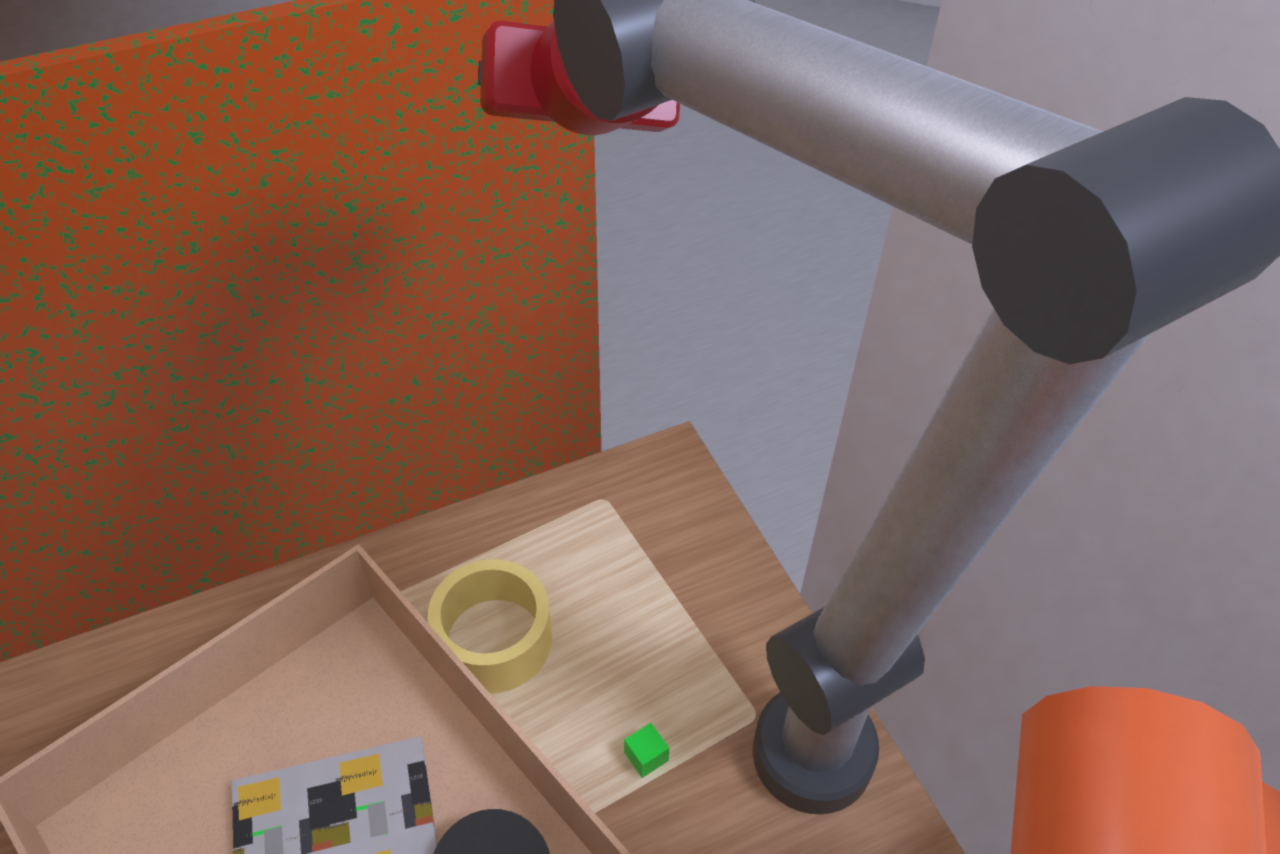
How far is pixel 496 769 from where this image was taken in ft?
2.75

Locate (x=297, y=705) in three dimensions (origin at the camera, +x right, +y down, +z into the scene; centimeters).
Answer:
(-27.1, 22.0, 86.9)

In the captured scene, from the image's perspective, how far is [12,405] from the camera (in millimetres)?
1024

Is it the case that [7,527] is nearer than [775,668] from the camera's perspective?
No

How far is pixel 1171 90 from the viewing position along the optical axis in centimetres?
66.3

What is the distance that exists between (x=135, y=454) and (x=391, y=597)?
0.43 meters

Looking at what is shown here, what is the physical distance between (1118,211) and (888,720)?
111.3cm

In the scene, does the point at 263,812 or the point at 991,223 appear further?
the point at 263,812

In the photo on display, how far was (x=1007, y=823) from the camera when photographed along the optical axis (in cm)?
115.5

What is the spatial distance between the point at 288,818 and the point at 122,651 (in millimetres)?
219

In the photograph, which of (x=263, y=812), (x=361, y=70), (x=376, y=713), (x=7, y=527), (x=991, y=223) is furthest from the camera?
(x=7, y=527)

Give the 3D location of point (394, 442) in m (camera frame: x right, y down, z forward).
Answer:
(-0.288, 0.018, 1.287)

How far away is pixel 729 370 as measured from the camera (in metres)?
2.10

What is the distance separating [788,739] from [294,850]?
0.36 m

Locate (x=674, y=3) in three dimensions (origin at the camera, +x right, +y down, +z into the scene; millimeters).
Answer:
(16, -195, 507)

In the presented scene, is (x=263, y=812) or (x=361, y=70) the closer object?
(x=263, y=812)

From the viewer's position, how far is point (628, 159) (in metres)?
2.52

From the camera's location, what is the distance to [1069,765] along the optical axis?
42.8cm

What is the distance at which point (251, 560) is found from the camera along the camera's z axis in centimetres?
132.9

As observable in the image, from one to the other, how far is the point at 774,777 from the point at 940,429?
1.352 feet

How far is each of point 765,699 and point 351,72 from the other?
2.050 feet

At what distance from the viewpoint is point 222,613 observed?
3.031 ft

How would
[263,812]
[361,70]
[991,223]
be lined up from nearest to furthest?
1. [991,223]
2. [263,812]
3. [361,70]
